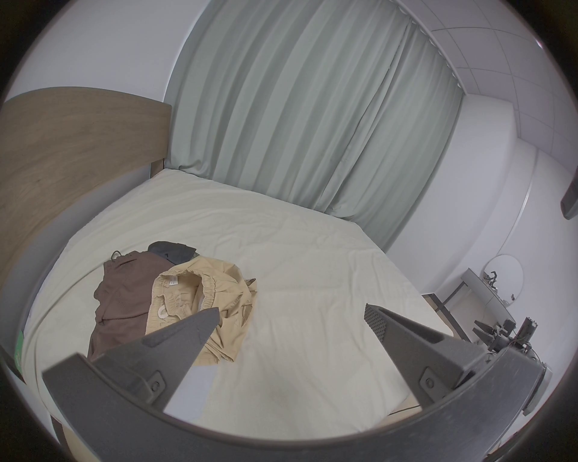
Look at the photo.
Range to the surface at (282, 94)?
=> About 90.1 cm.
what depth is the surface at (254, 162) at
=> About 115.8 cm.
Determine the distance from the surface at (282, 94) to the surface at (283, 345).
=> About 140.0 cm.
Depth to the surface at (372, 300), please.
=> About 64.7 cm.
From where this photo was taken, how far away is the surface at (283, 345)?
=> About 36.5 cm.
Estimate the real-world distance between the surface at (225, 226) and the surface at (372, 300).
=> About 77.7 cm.
Does the surface at (277, 266) lie farther from the camera than the surface at (327, 116)?
=> No.
